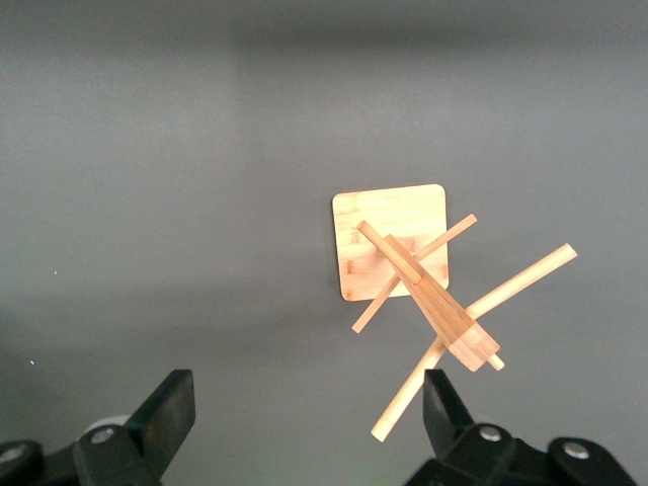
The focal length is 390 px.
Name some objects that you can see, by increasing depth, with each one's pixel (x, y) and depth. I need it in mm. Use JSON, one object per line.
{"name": "wooden dowel rod", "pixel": [565, 253], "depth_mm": 242}
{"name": "wooden dowel rod", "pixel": [414, 382], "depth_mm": 269}
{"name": "wooden dowel rod", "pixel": [495, 361], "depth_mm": 349}
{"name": "wooden dowel rod", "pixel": [414, 273], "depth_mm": 353}
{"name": "wooden dowel rod", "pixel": [362, 320], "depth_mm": 433}
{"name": "square wooden board", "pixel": [415, 216], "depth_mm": 565}

